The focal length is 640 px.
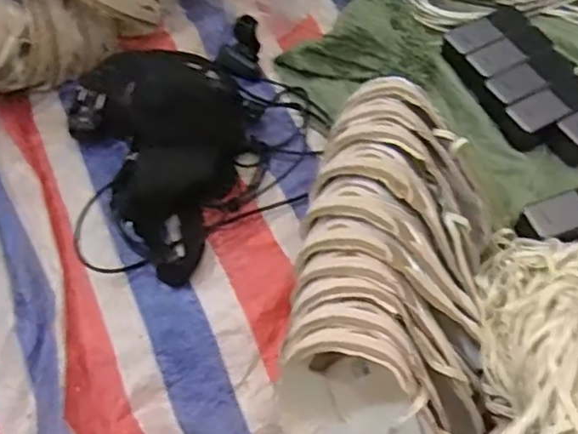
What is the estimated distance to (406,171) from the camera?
0.726m

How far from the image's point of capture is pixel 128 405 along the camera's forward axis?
731 millimetres

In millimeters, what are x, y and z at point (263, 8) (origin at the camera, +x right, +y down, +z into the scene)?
(-40, -333, 1025)

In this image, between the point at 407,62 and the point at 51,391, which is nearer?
the point at 51,391

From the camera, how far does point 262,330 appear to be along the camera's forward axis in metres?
0.781

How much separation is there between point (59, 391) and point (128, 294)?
153 mm

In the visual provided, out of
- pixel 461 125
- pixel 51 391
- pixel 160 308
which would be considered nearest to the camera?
pixel 51 391

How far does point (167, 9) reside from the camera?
1.021 meters

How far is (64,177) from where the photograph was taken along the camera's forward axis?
0.921 meters

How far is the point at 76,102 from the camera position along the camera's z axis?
0.955 m

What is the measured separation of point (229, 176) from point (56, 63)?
334 millimetres

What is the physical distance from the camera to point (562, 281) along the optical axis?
27.42 inches

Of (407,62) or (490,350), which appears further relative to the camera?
(407,62)

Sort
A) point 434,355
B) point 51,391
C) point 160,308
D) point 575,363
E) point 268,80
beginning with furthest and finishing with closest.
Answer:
point 268,80
point 160,308
point 51,391
point 434,355
point 575,363

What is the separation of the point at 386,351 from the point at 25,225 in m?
0.531

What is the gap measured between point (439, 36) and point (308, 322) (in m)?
0.534

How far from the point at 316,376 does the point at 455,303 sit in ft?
0.559

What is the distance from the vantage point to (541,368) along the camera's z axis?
586 mm

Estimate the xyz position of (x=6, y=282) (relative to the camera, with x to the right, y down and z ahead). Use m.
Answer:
(-0.366, 0.085, 0.825)

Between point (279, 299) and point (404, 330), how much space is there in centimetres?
20.5

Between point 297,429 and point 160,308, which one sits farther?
point 160,308

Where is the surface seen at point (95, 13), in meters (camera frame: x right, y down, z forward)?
(-0.288, -0.303, 0.948)

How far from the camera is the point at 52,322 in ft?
2.589
